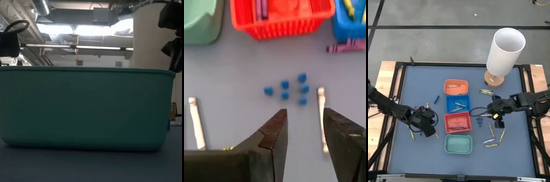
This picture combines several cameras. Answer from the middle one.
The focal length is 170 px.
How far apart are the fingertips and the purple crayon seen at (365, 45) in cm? 16
